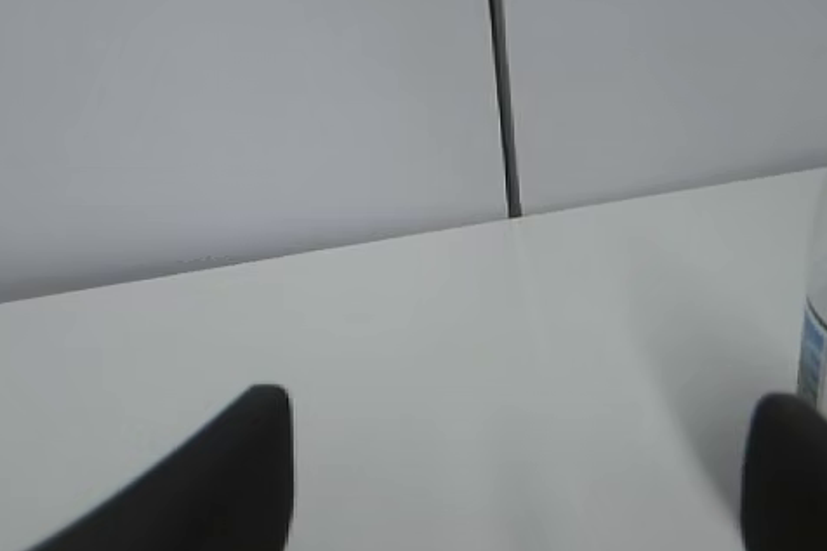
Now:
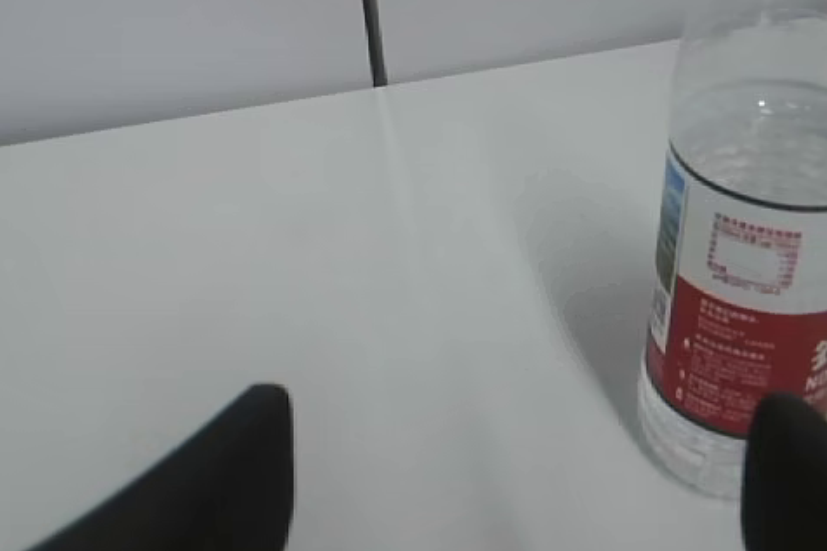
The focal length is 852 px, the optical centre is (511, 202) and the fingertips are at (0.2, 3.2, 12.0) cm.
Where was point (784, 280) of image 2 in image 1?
out of view
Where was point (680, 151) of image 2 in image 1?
[818, 311]
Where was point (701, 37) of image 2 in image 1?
out of view
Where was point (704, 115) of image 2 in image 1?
out of view
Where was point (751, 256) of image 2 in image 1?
out of view
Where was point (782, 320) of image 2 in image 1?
out of view
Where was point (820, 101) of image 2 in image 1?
out of view
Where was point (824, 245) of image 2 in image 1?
out of view
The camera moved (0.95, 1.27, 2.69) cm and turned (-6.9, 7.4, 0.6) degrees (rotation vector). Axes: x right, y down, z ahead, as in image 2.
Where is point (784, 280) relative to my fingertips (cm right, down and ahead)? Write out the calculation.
Match in image 1: out of view, so can't triangulate
Depth ≈ 21.8 cm
Right of the camera = (x - centre x) · depth / focal length = (784 - 511) · 21.8 / 852 = 7.0 cm
Down from the camera = (y - centre y) · depth / focal length = (280 - 202) · 21.8 / 852 = 2.0 cm
From the fingertips = (right, down, depth) - fingertips = (7.0, 2.0, 21.8) - (0.2, 3.2, 12.0) = (6.8, -1.2, 9.8) cm
Between the fingers? no
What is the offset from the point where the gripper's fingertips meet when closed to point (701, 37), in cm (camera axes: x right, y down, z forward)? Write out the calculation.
Match in image 1: out of view, so can't triangulate
Depth ≈ 21.4 cm
Right of the camera = (x - centre x) · depth / focal length = (701 - 511) · 21.4 / 852 = 4.8 cm
Down from the camera = (y - centre y) · depth / focal length = (37 - 202) · 21.4 / 852 = -4.1 cm
From the fingertips = (right, down, depth) - fingertips = (4.8, -4.1, 21.4) - (0.2, 3.2, 12.0) = (4.6, -7.3, 9.4) cm
Between the fingers? no
